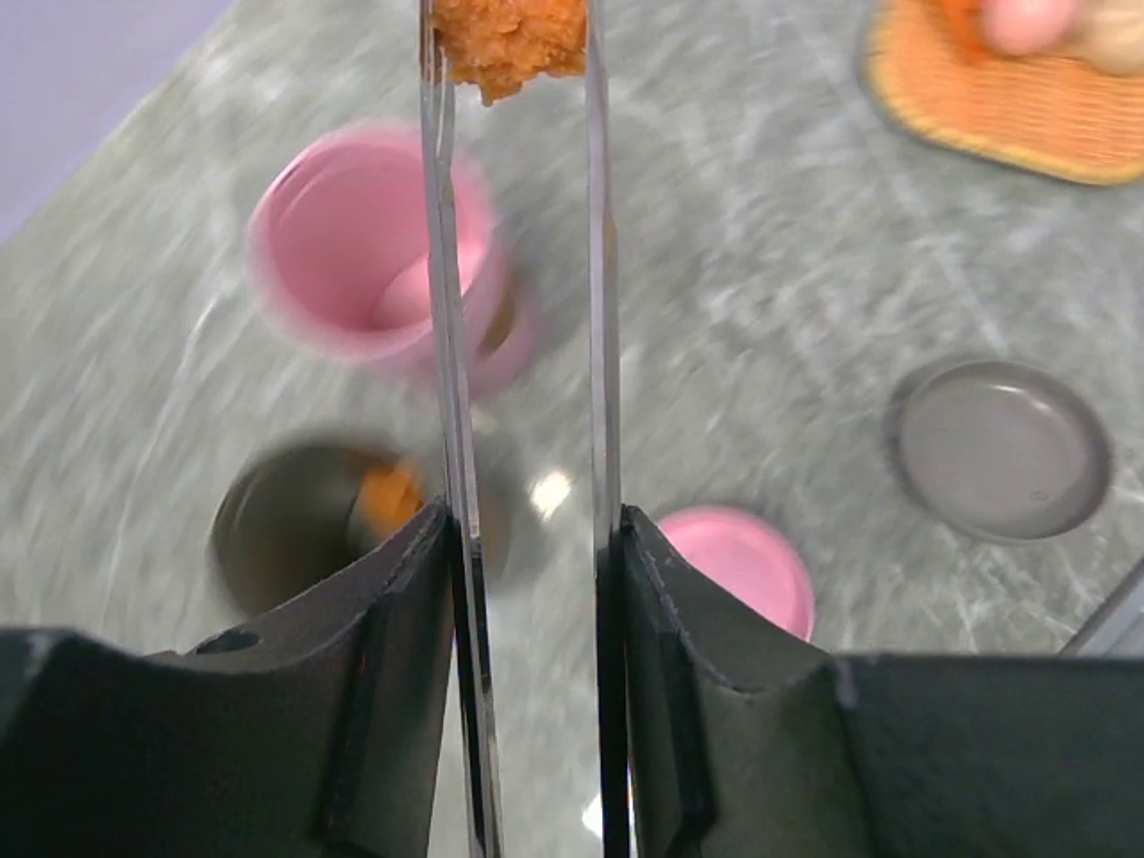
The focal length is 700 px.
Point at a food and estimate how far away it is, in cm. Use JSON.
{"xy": [503, 43], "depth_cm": 14.3}
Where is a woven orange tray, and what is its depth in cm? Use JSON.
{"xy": [1046, 115], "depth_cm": 43.3}
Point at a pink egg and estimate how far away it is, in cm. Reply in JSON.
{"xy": [1023, 27], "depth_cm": 41.5}
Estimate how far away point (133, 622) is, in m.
0.46
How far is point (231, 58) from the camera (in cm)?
50.3
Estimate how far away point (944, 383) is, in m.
0.43
